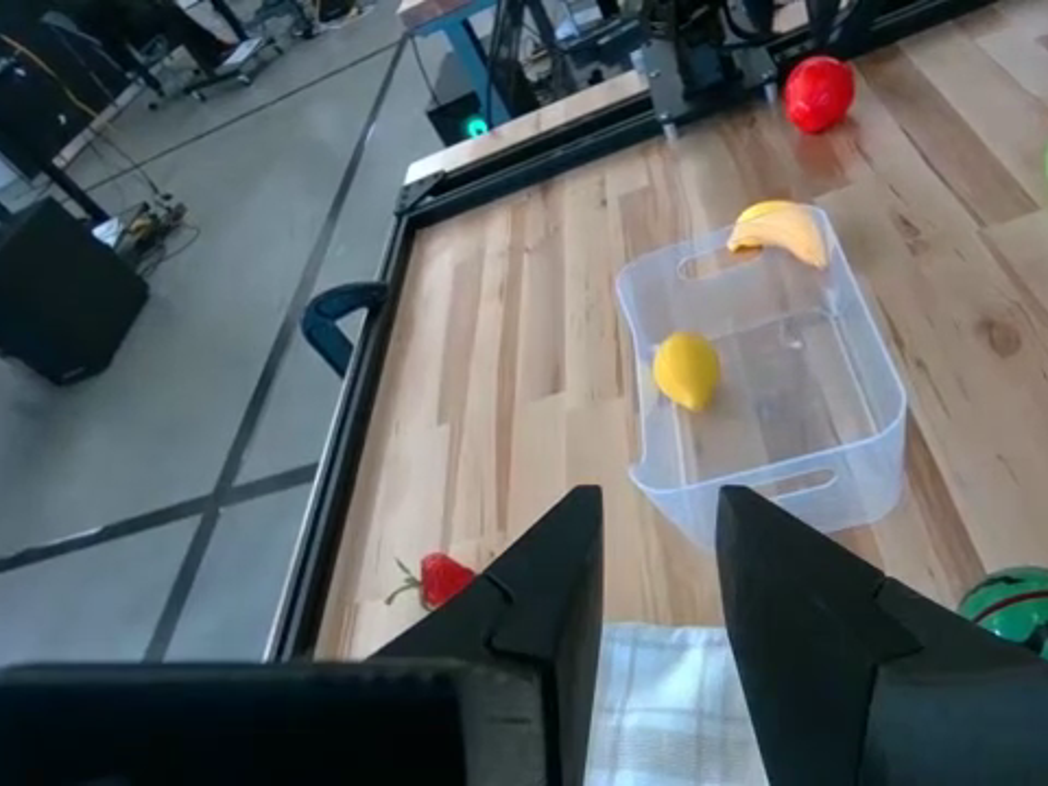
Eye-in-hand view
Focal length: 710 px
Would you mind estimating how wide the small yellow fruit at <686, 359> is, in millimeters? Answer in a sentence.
The real width of the small yellow fruit at <686, 359> is roughly 45 mm.
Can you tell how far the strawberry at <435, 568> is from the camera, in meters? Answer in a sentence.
The strawberry at <435, 568> sits 0.460 m from the camera.
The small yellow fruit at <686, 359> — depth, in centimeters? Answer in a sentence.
In this image, the depth of the small yellow fruit at <686, 359> is roughly 47.3 cm.
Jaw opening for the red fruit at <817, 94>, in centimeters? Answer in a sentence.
Width-wise, the red fruit at <817, 94> comes in at 5.8 cm.
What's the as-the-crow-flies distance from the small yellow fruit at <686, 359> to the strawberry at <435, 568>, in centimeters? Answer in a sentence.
The actual distance between the small yellow fruit at <686, 359> and the strawberry at <435, 568> is close to 21.5 cm.
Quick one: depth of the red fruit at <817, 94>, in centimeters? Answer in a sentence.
From the viewpoint of this photo, the red fruit at <817, 94> is 62.0 cm away.
